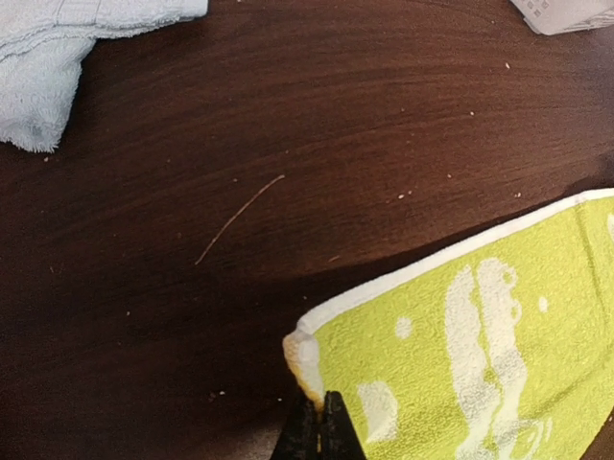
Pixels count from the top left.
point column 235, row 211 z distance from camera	136 mm.
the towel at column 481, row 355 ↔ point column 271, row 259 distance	116 mm.
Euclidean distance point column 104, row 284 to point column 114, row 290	6 mm.
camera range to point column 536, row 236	166 mm.
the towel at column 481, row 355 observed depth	144 mm.
